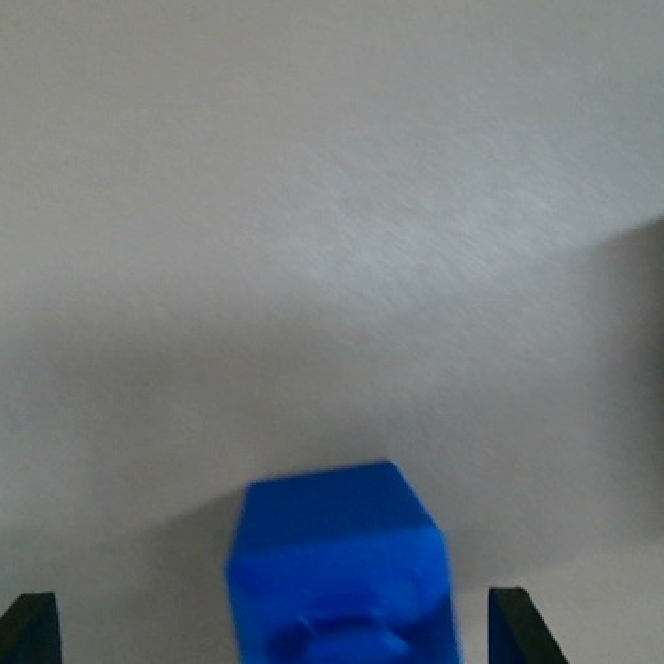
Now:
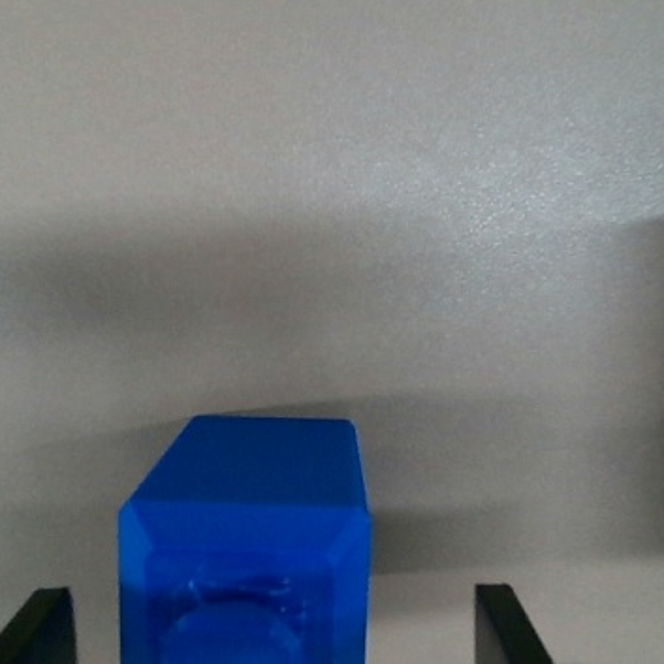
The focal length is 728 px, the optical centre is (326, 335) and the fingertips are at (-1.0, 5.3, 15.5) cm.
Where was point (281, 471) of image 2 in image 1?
[352, 510]
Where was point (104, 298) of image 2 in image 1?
[146, 388]
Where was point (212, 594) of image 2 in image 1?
[324, 624]
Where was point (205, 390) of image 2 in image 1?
[256, 456]
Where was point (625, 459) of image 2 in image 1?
[638, 448]
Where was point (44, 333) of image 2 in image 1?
[96, 429]
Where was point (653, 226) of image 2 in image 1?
[619, 241]
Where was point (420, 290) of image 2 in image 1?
[430, 333]
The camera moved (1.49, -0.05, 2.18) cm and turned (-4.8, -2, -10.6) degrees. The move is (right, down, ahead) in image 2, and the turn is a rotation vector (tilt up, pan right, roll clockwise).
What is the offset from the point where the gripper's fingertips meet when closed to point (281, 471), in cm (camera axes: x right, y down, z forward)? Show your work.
Match in image 1: (352, 510)
Lens distortion: small
With the camera's turn undone = (352, 510) rotated by (4.8, 2, 10.6) degrees = (350, 451)
Disparity in x = 350 − 281 = 69 px
Pixels from centre = 350 − 326 = 24 px
Depth = (focal length × move right − pixels from centre × move ahead) ÷ disparity = (728 × 1.49 − 24 × 2.18) ÷ 69 = (1084.72 − 52.32) ÷ 69 = 1032.4 ÷ 69 = 15.0 cm
Right of the camera = (x − centre x) × depth ÷ focal length = (281 − 326) × 15.0 ÷ 728 = -0.9 cm
Down from the camera = (y − centre y) × depth ÷ focal length = (471 − 335) × 15.0 ÷ 728 = 2.8 cm
Offset = (right, down, depth) − fingertips = (-0.9, 2.8, 15.0) − (-1.0, 5.3, 15.5) = (0.1, -2.5, -0.5) cm
Between the fingers? no
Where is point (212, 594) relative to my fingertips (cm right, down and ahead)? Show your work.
Match in image 1: (324, 624)
Lens distortion: small
With the camera's turn undone = (324, 624) rotated by (4.8, 2, 10.6) degrees = (303, 553)
Disparity in x = 303 − 212 = 91 px
Pixels from centre = 303 − 326 = -23 px
Depth = (focal length × move right − pixels from centre × move ahead) ÷ disparity = (728 × 1.49 − (-23) × 2.18) ÷ 91 = (1084.72 − (-50.14)) ÷ 91 = 1134.86 ÷ 91 = 12.5 cm
Right of the camera = (x − centre x) × depth ÷ focal length = (212 − 326) × 12.5 ÷ 728 = -2.0 cm
Down from the camera = (y − centre y) × depth ÷ focal length = (594 − 335) × 12.5 ÷ 728 = 4.4 cm
Offset = (right, down, depth) − fingertips = (-2.0, 4.4, 12.5) − (-1.0, 5.3, 15.5) = (-1.0, -0.9, -3.0) cm
Between the fingers? maybe
